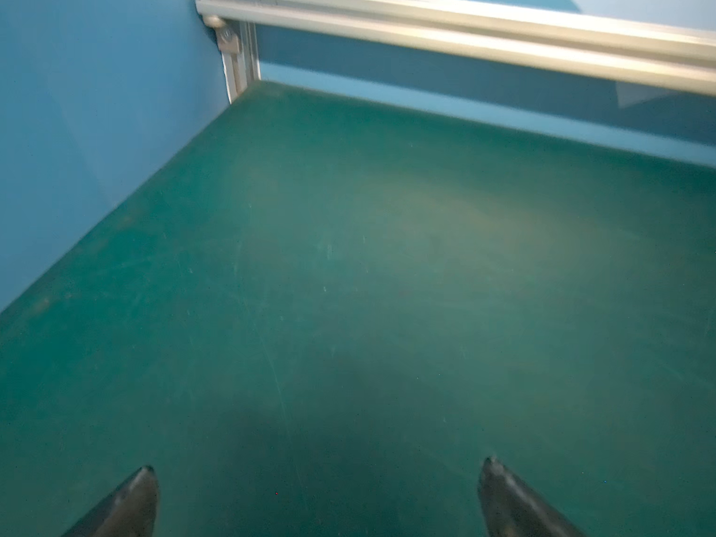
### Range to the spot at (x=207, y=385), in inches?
6.1 in

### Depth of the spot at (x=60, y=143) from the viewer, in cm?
22.0 cm

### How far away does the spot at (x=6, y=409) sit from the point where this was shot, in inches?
5.1 in

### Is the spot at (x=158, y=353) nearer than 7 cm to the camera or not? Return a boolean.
False

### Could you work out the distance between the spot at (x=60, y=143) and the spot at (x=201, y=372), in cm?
21.1 cm

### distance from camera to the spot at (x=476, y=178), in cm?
30.3 cm

